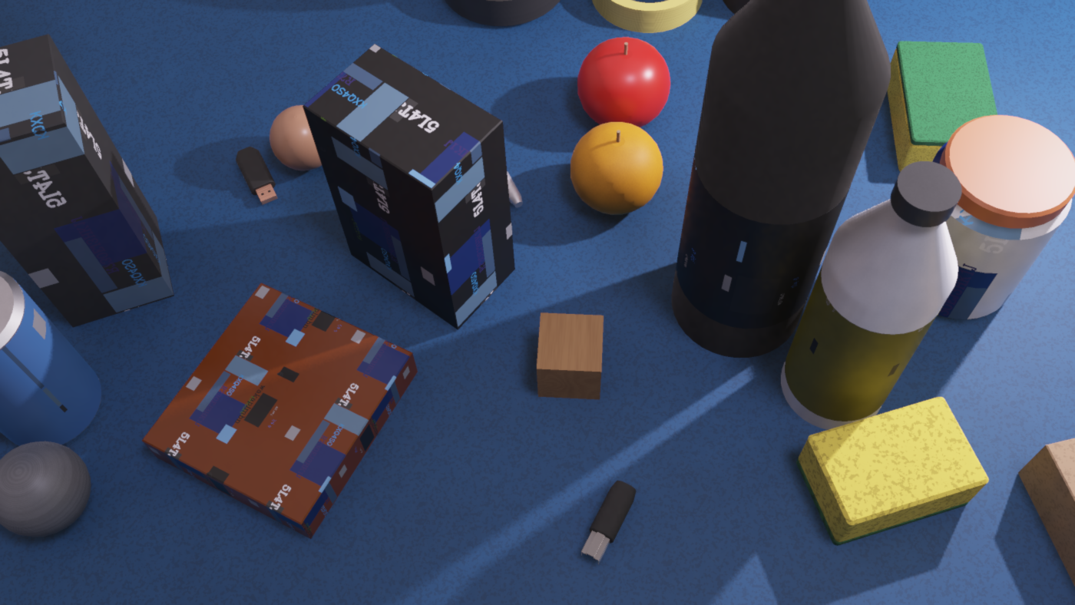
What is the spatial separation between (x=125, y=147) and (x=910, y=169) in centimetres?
58.0

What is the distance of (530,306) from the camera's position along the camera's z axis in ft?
2.360

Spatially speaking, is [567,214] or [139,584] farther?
[567,214]

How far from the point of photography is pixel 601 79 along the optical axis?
75.0 cm

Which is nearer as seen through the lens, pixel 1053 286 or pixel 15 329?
pixel 15 329

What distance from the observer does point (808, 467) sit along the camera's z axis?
63.4cm

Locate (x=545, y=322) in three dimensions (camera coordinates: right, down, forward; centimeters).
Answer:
(0.5, 1.2, 66.7)

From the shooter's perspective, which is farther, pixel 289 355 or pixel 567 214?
pixel 567 214

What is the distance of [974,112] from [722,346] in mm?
259

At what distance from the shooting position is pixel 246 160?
779 mm

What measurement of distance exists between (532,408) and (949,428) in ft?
0.836

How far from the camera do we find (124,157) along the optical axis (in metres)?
0.796

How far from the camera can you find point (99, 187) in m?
0.621

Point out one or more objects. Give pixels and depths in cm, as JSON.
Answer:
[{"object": "jar", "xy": [1002, 206], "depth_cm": 60.5}, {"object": "box", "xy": [283, 408], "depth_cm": 65.3}]

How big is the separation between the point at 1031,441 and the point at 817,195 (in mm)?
249

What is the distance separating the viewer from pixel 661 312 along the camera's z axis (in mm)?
714

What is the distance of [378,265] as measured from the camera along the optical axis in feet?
2.369

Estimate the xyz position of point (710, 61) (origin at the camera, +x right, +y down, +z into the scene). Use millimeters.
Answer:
(86, -120, 520)
